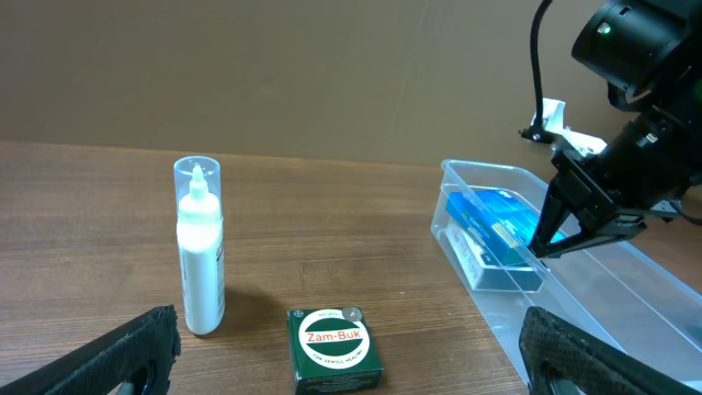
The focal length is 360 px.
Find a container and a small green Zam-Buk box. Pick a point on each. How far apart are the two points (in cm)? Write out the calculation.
Container: pixel (608, 290), depth ~ 35.5 cm
Small green Zam-Buk box: pixel (337, 367), depth ~ 25.6 cm
Gap across the image ~ 27.0 cm
Depth gap = 35.5 - 25.6 = 9.9 cm
Distance = sqrt(gap across the image**2 + depth gap**2) = sqrt(27.0**2 + 9.9**2) = 28.8 cm
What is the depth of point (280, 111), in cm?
57.1
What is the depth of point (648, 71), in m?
0.205
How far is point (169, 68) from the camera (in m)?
0.500
